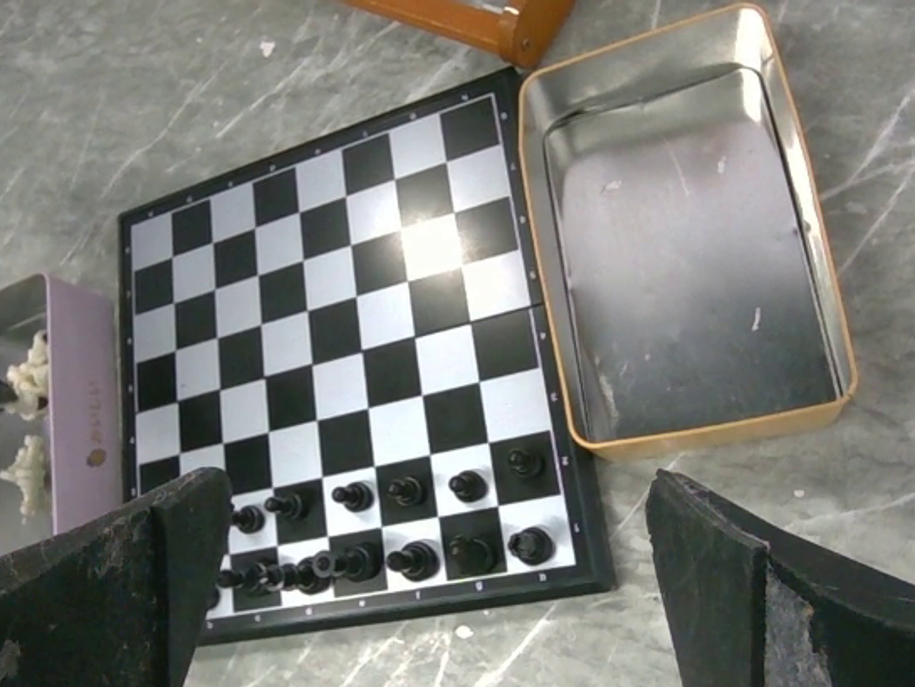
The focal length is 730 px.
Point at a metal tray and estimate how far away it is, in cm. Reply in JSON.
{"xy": [705, 360], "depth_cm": 34.6}
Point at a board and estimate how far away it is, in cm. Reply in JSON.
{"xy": [339, 360], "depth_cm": 40.1}
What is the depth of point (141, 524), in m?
0.11
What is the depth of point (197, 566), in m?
0.13
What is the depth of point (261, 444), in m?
0.41
